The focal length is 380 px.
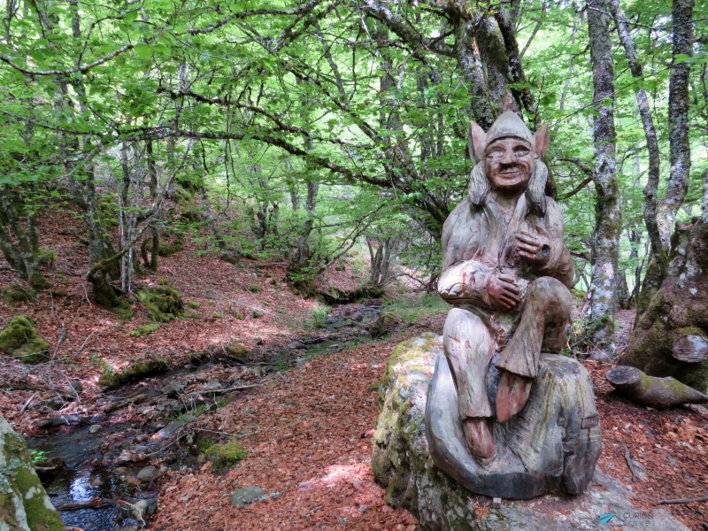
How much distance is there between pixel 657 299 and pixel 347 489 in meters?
4.09

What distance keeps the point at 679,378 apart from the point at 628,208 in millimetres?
9443

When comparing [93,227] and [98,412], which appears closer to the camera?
[98,412]

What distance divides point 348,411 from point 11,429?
3884 mm

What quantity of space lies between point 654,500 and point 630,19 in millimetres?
8175

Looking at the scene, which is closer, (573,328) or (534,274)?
(534,274)

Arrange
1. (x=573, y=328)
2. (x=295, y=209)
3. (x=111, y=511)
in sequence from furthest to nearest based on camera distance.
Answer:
(x=295, y=209) → (x=573, y=328) → (x=111, y=511)

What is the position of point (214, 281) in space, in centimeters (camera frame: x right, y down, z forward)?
(-487, 57, 1316)

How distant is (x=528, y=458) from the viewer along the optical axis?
7.88 ft

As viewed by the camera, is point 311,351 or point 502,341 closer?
point 502,341

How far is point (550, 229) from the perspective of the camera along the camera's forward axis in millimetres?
2701

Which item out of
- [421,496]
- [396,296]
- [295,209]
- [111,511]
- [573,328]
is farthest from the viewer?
[396,296]

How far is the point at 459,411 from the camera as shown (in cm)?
252

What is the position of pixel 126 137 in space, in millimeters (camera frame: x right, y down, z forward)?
(-2962, -1669, 4914)

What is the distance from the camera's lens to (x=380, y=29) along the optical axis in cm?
770

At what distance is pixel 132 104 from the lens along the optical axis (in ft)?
14.9

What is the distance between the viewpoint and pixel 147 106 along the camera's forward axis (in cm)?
479

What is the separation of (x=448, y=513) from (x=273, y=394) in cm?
462

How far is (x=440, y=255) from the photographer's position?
338 inches

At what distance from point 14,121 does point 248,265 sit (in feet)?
32.9

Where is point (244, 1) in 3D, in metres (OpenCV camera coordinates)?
(-1.14, -2.74, 3.91)

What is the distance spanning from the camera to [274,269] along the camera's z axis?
16.6 meters

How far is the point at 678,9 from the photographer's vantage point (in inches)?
209
